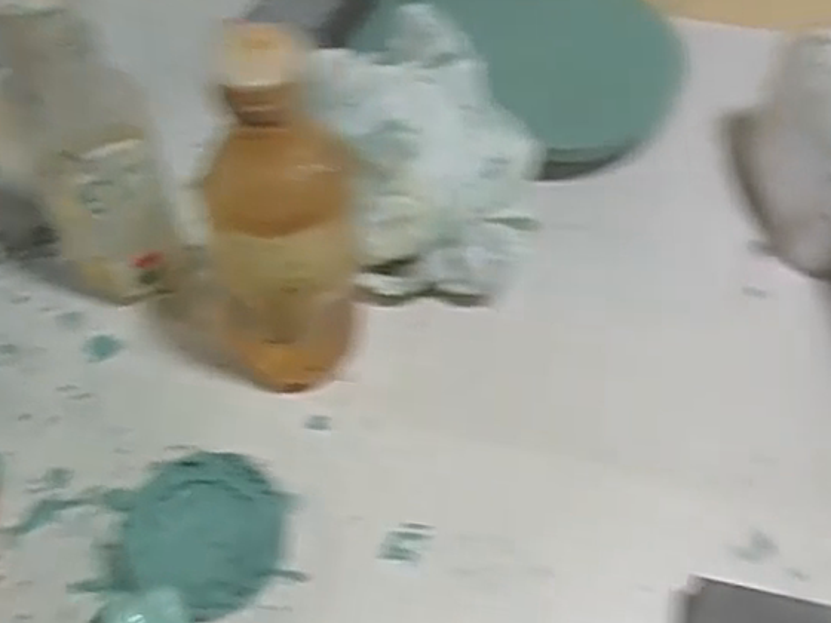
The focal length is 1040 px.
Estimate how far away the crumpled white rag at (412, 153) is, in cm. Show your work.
Endpoints: (419, 4), (419, 297)
True size ≈ 16.6 cm
Apparent size = 297 - 4 = 293 px
Distance from the camera = focal length * true size / apparent size = 1040 * 16.6 / 293 = 58.9 cm
